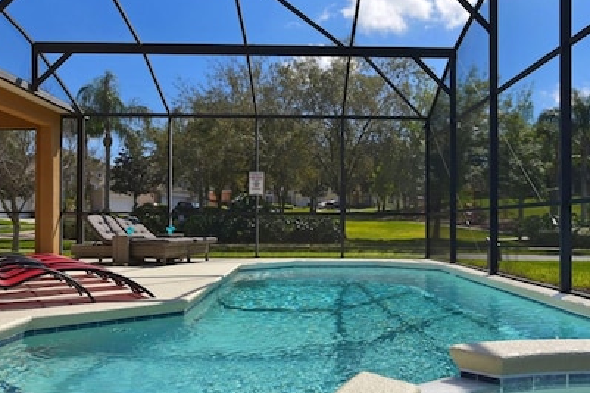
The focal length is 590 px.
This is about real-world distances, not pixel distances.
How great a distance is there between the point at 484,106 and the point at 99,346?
737 centimetres

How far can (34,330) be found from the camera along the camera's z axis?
15.6 feet

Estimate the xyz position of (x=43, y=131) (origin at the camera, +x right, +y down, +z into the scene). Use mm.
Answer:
(-4847, -1238, 11729)

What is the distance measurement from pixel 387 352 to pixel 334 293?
3.56m

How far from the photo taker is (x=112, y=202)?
32.4 m

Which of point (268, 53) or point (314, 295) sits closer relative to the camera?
point (314, 295)

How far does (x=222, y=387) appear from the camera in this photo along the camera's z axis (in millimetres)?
3378

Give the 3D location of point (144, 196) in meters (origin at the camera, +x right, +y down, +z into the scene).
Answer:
(-7.83, 0.03, 31.31)

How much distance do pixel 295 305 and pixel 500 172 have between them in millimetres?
4436

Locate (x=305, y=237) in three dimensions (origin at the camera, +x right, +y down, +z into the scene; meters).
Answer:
(0.30, 1.17, 16.49)

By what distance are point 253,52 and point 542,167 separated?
5426 mm

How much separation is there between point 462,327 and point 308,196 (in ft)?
50.5

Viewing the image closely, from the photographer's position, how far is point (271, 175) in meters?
18.9

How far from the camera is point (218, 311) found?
20.6 feet

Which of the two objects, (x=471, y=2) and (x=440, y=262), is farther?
(x=440, y=262)

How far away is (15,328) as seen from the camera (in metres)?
4.53

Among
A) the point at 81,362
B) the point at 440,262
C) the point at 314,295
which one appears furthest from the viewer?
the point at 440,262

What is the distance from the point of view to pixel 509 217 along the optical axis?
8974 millimetres

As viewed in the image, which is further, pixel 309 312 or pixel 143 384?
pixel 309 312

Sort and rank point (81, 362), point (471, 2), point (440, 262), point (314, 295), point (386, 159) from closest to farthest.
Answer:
point (81, 362)
point (314, 295)
point (471, 2)
point (440, 262)
point (386, 159)

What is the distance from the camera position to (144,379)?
357cm

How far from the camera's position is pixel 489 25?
911cm

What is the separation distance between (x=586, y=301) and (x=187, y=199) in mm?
21522
